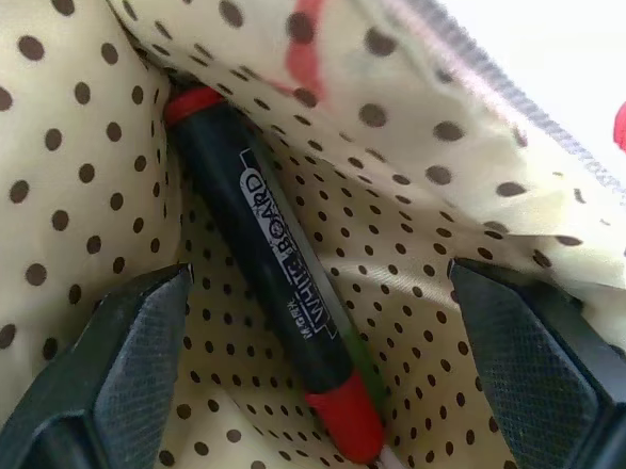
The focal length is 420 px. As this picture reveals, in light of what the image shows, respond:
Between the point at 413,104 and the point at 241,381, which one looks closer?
the point at 413,104

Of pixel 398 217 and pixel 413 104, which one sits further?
pixel 398 217

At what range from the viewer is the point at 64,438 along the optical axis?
2.13 inches

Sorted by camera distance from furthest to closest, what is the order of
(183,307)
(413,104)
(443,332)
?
1. (443,332)
2. (183,307)
3. (413,104)

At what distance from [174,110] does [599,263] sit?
0.307 ft

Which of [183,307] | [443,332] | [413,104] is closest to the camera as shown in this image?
[413,104]

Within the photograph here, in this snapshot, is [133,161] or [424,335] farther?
[424,335]

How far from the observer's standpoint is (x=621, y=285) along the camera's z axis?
0.070 meters

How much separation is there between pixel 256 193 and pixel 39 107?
2.19 inches

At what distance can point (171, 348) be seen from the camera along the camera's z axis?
79 millimetres

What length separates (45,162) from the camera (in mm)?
67

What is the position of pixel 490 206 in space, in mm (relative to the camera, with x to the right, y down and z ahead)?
(30, -5, 73)

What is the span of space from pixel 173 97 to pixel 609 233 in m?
0.097

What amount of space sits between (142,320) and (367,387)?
98mm

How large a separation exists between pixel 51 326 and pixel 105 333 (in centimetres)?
1.7

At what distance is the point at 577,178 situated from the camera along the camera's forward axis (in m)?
0.063

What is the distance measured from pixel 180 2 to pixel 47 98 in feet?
0.087

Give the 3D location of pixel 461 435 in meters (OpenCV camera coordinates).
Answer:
(0.042, 0.057, 0.120)

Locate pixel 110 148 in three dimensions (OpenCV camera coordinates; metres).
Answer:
(-0.039, -0.017, 0.080)

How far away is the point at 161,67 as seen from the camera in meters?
0.099

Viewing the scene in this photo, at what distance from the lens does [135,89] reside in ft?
0.286

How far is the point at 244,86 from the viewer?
0.084 m

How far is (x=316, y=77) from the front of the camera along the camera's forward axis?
0.064 m
